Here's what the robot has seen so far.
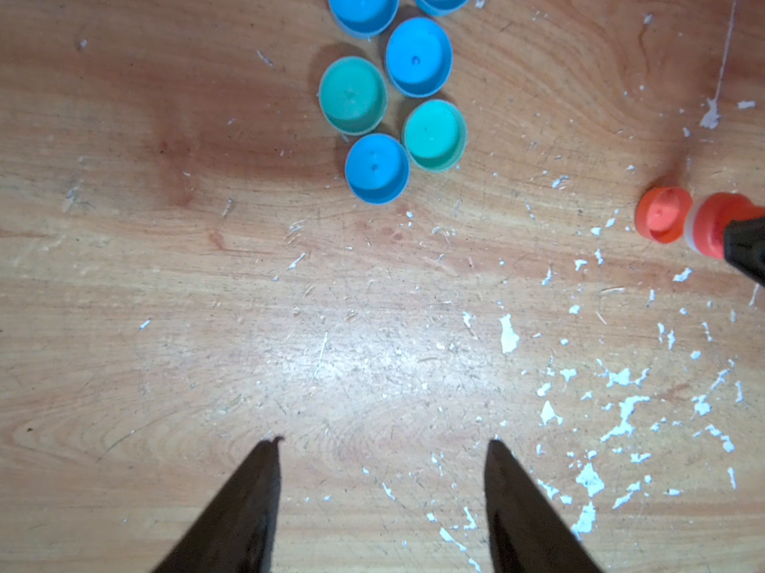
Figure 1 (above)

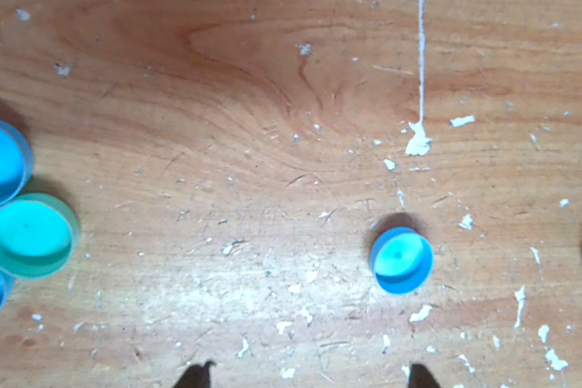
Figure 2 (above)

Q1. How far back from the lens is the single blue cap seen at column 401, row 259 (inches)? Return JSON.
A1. {"answer_in": 6.8}

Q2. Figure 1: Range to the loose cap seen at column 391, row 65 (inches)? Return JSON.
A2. {"answer_in": 5.9}

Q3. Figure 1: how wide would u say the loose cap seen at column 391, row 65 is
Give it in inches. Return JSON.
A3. {"answer_in": 1.1}

